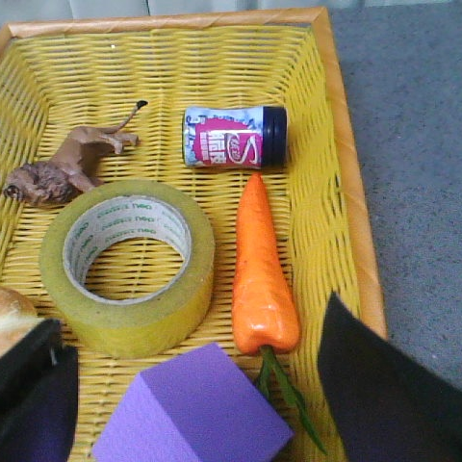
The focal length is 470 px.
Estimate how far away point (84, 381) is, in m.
0.303
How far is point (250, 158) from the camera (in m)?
0.359
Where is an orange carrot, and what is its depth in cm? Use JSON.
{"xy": [266, 318], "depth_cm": 27.4}
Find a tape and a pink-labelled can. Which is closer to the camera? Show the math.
Tape: at (131, 327), depth ≈ 26.7 cm
Pink-labelled can: at (246, 137), depth ≈ 35.1 cm
Comparison: 26.7 < 35.1
Answer: tape
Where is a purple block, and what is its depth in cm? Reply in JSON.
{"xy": [192, 408], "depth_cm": 21.1}
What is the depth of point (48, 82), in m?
0.433
